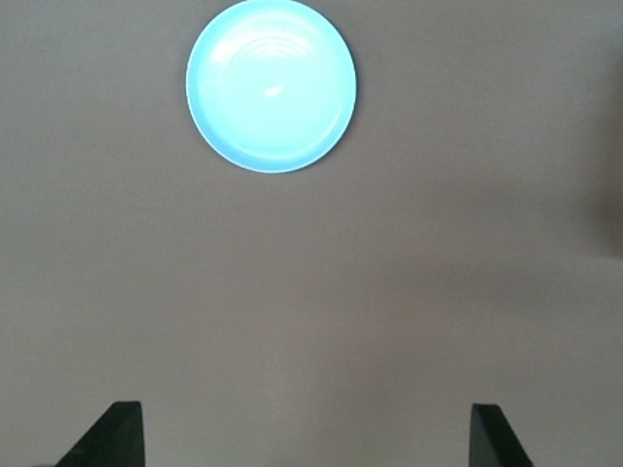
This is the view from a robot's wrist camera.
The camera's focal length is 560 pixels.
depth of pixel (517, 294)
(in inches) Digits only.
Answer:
25.8
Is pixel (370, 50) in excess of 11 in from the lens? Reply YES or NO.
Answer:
YES.
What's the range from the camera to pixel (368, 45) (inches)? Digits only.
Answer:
23.6
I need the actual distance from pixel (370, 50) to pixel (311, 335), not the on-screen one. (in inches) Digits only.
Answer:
13.5
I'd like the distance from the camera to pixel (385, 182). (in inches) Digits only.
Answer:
25.0
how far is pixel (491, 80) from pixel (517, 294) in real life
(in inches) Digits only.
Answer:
9.9
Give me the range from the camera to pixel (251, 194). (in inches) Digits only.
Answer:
25.6
